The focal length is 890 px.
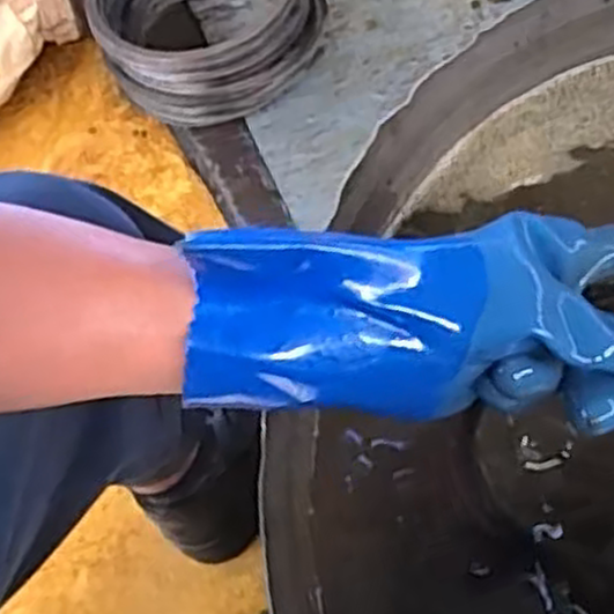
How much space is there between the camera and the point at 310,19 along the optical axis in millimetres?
918

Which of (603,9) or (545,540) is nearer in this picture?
(545,540)

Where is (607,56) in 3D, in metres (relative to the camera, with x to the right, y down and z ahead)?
(0.197, -0.165, 0.552)

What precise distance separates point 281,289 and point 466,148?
254mm

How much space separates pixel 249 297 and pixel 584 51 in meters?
0.323

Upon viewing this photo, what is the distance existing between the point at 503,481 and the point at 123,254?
236mm

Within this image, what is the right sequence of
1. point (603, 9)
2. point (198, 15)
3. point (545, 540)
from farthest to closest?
point (198, 15) → point (603, 9) → point (545, 540)

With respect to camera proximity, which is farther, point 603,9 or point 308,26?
point 308,26

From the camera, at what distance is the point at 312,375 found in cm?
35.8

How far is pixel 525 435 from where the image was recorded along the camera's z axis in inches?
18.79

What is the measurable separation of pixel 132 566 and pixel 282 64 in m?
0.487

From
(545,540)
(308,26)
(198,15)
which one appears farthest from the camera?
(198,15)

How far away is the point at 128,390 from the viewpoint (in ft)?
1.218

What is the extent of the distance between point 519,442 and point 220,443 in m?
0.304

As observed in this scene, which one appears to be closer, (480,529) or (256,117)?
(480,529)

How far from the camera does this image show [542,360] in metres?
0.351

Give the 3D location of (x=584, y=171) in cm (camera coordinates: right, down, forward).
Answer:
(17.4, -8.5, 53.5)

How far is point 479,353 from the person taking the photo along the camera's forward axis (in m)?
0.340

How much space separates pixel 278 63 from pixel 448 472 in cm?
53.4

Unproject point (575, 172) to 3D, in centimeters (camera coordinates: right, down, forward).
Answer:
(16.8, -8.4, 53.5)

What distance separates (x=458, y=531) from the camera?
474mm

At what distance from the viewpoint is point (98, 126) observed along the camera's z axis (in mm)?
1019

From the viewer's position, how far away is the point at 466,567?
1.545 ft
